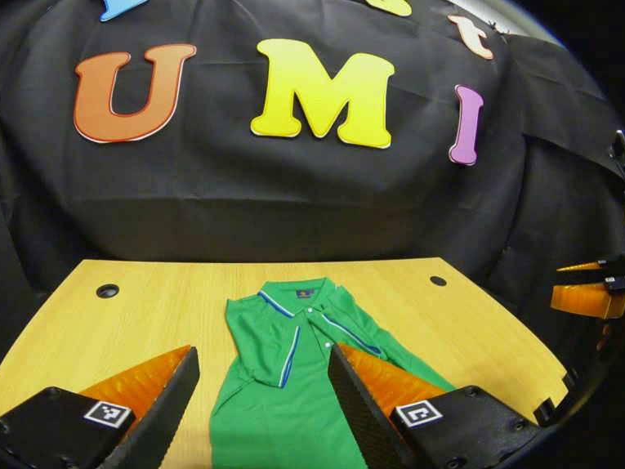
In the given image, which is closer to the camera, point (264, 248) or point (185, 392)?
point (185, 392)

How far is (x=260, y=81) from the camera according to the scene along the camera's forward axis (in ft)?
1.545

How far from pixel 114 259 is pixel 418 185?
0.845m

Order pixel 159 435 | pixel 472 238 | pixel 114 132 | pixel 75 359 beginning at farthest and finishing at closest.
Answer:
pixel 472 238 > pixel 114 132 > pixel 75 359 > pixel 159 435

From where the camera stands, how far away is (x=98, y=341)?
0.897ft

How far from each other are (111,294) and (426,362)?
1.984ft

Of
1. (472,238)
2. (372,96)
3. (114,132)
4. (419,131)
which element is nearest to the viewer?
(114,132)

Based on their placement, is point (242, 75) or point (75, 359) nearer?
point (75, 359)

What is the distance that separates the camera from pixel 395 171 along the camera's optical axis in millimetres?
645

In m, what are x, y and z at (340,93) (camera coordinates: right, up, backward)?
(0.079, 0.370, -0.526)

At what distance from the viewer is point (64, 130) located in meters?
0.348

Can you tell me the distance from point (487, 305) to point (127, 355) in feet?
2.546

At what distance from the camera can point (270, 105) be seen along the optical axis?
0.496 metres

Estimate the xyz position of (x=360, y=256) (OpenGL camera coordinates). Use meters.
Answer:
(0.140, -0.072, -0.741)

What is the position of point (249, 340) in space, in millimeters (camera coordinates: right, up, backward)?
(-94, -190, -372)

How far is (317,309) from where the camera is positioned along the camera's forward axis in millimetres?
485

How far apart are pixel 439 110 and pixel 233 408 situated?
87.8 cm

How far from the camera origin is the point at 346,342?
1.303 ft

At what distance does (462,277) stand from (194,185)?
77.5cm

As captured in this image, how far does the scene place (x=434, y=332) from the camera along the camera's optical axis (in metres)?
0.438

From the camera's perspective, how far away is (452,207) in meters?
0.741

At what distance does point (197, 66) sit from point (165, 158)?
0.253 meters

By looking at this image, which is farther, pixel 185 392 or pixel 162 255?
pixel 162 255
